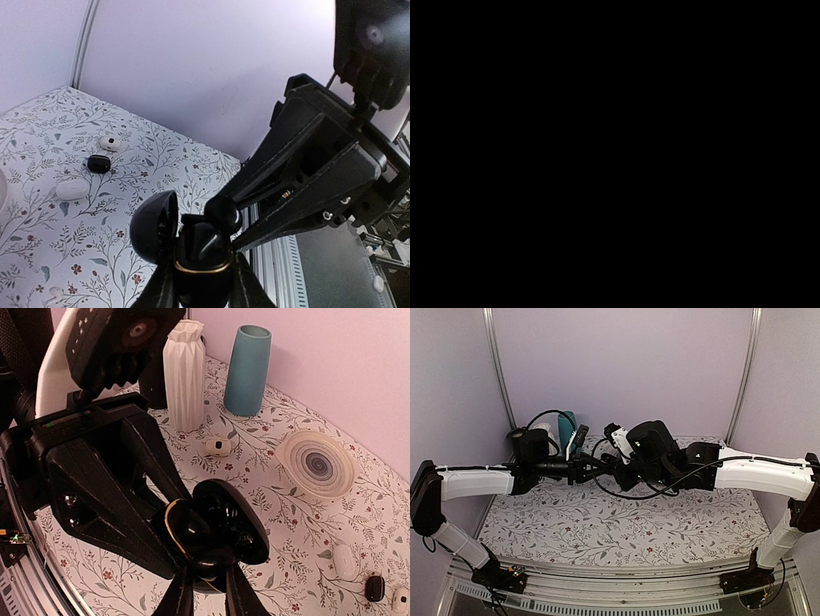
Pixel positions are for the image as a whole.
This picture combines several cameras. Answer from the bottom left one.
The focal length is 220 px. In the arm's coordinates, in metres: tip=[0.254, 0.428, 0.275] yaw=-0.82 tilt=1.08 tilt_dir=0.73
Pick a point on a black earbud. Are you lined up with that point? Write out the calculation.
Black earbud: at (217, 559)
Where the gripper would land if lowered vertically: (203, 593)
Offset right in the picture ≈ 0.003 m
Offset up in the picture ≈ 0.003 m
Picture right, in the arm's axes = (cos(yaw), sin(yaw)) = (cos(-0.82), sin(-0.82)) = (0.682, -0.731)
Picture up, in the arm's axes = (-sin(yaw), cos(yaw)) = (0.731, 0.682)
Move = offset right × picture right + offset up × picture up = 0.003 × (0.682, -0.731) + 0.003 × (0.731, 0.682) = (0.004, 0.000) m
New position = tip + move = (0.254, 0.428) + (0.004, 0.000) = (0.258, 0.428) m
Distance to move = √(0.004² + 0.000²) = 0.004 m
Lined up (within 0.02 m)? 0.004 < 0.02, so yes
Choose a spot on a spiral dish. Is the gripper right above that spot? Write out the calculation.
Spiral dish: at (319, 464)
Where the gripper would land if lowered vertically: (203, 593)
Offset right in the picture ≈ 0.265 m
Offset up in the picture ≈ 0.246 m
Picture right, in the arm's axes = (cos(yaw), sin(yaw)) = (cos(-0.82), sin(-0.82)) = (0.682, -0.731)
Picture up, in the arm's axes = (-sin(yaw), cos(yaw)) = (0.731, 0.682)
Move = offset right × picture right + offset up × picture up = 0.265 × (0.682, -0.731) + 0.246 × (0.731, 0.682) = (0.361, -0.026) m
New position = tip + move = (0.254, 0.428) + (0.361, -0.026) = (0.615, 0.402) m
Distance to move = √(0.361² + (-0.026)²) = 0.362 m
Lined up (within 0.02 m)? 0.362 ≥ 0.02, so no
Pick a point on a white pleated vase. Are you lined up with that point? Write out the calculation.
White pleated vase: at (184, 372)
Where the gripper would land if lowered vertically: (203, 593)
Offset right in the picture ≈ -0.034 m
Offset up in the picture ≈ 0.335 m
Picture right, in the arm's axes = (cos(yaw), sin(yaw)) = (cos(-0.82), sin(-0.82)) = (0.682, -0.731)
Picture up, in the arm's axes = (-sin(yaw), cos(yaw)) = (0.731, 0.682)
Move = offset right × picture right + offset up × picture up = -0.034 × (0.682, -0.731) + 0.335 × (0.731, 0.682) = (0.222, 0.253) m
New position = tip + move = (0.254, 0.428) + (0.222, 0.253) = (0.476, 0.681) m
Distance to move = √(0.222² + 0.253²) = 0.337 m
Lined up (within 0.02 m)? 0.337 ≥ 0.02, so no
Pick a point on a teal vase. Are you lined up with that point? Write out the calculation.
Teal vase: at (247, 370)
Where the gripper would land if lowered vertically: (203, 593)
Offset right in the picture ≈ 0.095 m
Offset up in the picture ≈ 0.396 m
Picture right, in the arm's axes = (cos(yaw), sin(yaw)) = (cos(-0.82), sin(-0.82)) = (0.682, -0.731)
Picture up, in the arm's axes = (-sin(yaw), cos(yaw)) = (0.731, 0.682)
Move = offset right × picture right + offset up × picture up = 0.095 × (0.682, -0.731) + 0.396 × (0.731, 0.682) = (0.354, 0.201) m
New position = tip + move = (0.254, 0.428) + (0.354, 0.201) = (0.608, 0.629) m
Distance to move = √(0.354² + 0.201²) = 0.407 m
Lined up (within 0.02 m)? 0.407 ≥ 0.02, so no
